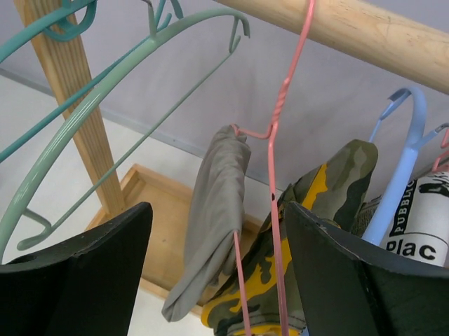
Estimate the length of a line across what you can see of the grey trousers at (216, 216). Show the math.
Actual size ≈ 25.6 cm
Endpoints: (193, 307), (238, 135)
Apparent size = sqrt((238 - 193)^2 + (307 - 135)^2) = 178 px
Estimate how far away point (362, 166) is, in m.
0.319
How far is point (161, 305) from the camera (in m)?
0.562
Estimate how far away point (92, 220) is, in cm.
58.9
